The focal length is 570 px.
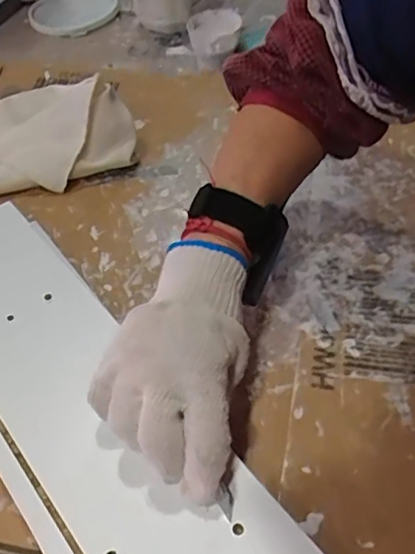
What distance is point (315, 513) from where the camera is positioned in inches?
13.31

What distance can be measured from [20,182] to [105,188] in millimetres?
80

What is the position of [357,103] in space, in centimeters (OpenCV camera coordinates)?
(9.1, -10.5, 35.3)

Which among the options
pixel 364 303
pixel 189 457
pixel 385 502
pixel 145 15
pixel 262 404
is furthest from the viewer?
pixel 145 15

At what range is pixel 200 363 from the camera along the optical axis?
12.12 inches

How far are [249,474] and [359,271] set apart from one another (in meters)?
0.206

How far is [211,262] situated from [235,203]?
4.5 cm

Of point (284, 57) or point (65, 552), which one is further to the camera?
point (284, 57)

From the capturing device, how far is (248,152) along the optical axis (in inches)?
14.89

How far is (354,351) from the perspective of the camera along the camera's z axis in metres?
0.415

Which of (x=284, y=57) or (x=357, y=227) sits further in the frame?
(x=357, y=227)

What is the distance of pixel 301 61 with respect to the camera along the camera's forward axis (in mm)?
350

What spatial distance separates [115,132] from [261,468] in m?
0.332

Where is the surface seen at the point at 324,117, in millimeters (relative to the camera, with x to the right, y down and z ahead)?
(76, -103, 374)

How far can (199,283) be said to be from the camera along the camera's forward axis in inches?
13.51

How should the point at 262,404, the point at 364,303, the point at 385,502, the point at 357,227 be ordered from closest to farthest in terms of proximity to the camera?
the point at 385,502, the point at 262,404, the point at 364,303, the point at 357,227

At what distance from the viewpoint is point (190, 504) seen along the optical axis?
31.8 cm

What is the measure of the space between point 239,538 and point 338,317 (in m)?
0.191

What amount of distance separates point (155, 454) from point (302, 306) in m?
0.191

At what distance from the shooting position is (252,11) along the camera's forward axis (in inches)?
31.30

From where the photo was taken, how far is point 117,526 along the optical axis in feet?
1.024

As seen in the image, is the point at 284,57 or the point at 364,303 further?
the point at 364,303

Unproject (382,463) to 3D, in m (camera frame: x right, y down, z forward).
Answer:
(0.110, 0.117, 0.356)
